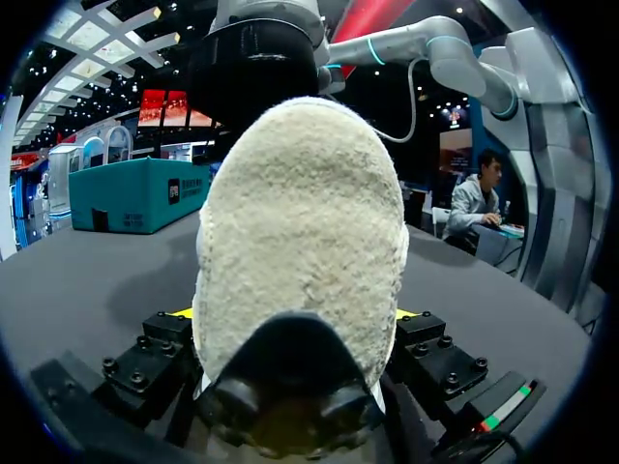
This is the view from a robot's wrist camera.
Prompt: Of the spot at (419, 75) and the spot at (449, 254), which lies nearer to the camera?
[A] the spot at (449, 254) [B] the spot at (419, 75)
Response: A

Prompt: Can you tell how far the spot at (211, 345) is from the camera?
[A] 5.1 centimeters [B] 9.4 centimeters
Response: A

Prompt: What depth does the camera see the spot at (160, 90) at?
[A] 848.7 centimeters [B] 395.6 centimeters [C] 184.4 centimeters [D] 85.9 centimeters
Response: B

